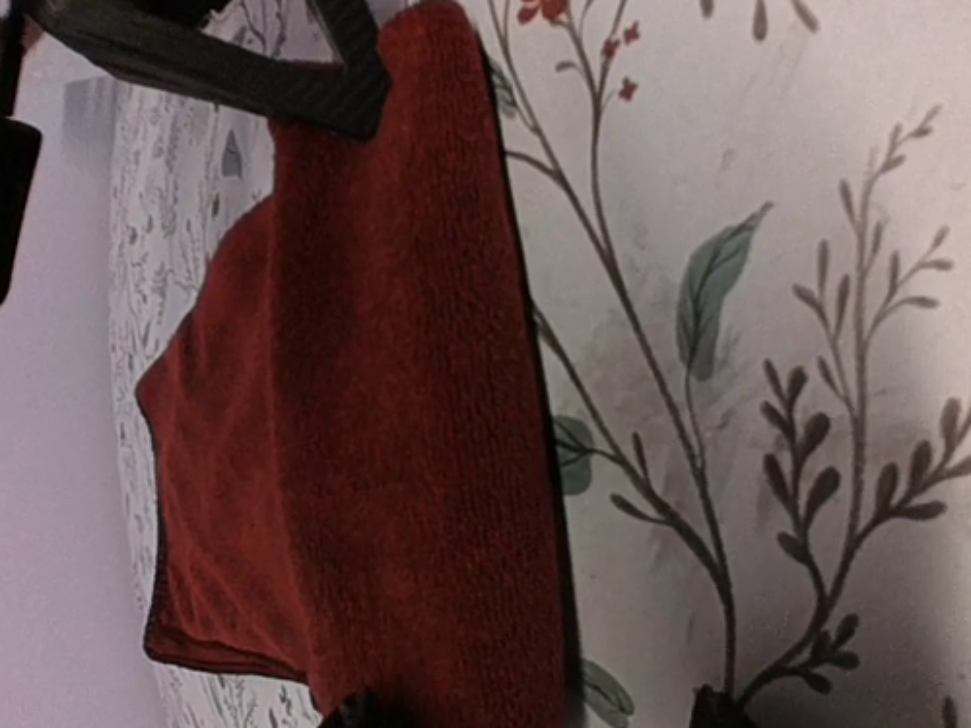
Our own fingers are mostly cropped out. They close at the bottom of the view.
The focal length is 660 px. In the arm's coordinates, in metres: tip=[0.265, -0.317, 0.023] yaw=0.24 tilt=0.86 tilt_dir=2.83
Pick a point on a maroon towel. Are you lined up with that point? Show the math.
Maroon towel: pixel (344, 408)
Where the gripper would land if lowered straight down: (618, 683)
Gap right in the picture: about -0.044 m
Gap up in the picture: about 0.048 m
Picture right, in the arm's axes = (cos(yaw), sin(yaw)) = (cos(0.24), sin(0.24)) = (0.971, 0.238)
Picture up, in the arm's axes = (-sin(yaw), cos(yaw)) = (-0.238, 0.971)
Move = gap right * picture right + gap up * picture up = -0.044 * (0.971, 0.238) + 0.048 * (-0.238, 0.971) = (-0.054, 0.036) m
Goal = tip + move = (0.265, -0.317) + (-0.054, 0.036) = (0.211, -0.281) m
Length of the move = sqrt((-0.054)^2 + 0.036^2) = 0.065 m
Lined up (within 0.02 m)? 0.065 >= 0.02, so no
